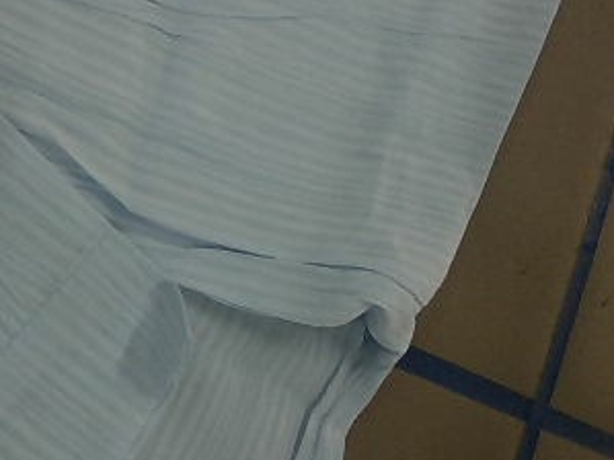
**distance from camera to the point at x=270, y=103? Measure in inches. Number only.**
12.6

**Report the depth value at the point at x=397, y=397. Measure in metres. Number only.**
0.367

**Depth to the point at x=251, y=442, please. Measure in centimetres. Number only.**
32.4

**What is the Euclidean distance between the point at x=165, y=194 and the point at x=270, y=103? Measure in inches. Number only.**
2.0

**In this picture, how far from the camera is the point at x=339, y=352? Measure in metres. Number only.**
0.345

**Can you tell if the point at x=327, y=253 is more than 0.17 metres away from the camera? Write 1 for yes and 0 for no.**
1

